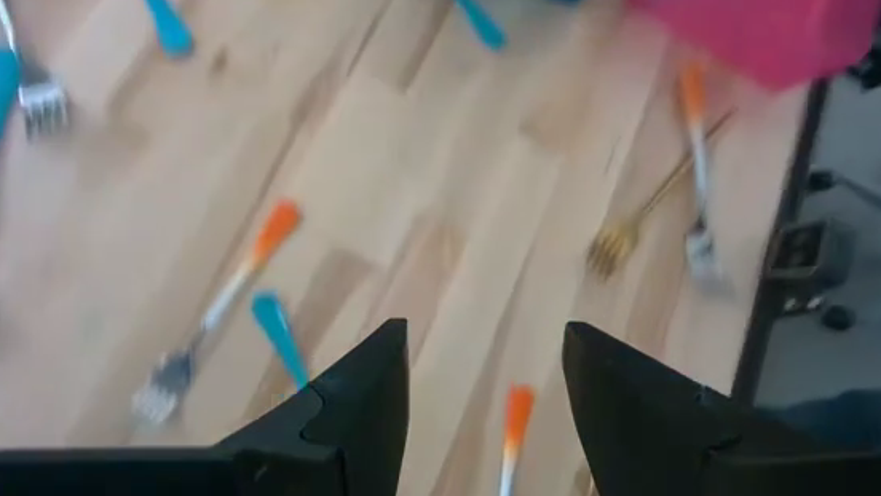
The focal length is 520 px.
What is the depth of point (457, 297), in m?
0.366
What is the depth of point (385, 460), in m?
0.080
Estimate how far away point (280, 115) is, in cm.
36.6
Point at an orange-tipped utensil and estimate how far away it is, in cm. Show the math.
Position in the image: (158, 397)
Opposite edges: (141, 422), (298, 211)
Span in pixels = √((298 - 141)² + (422 - 211)²) = 263 px
Physical span ≈ 16.3 cm
Distance from the camera = focal length · physical span / span in pixels = 520 · 16.3 / 263 = 32.2 cm
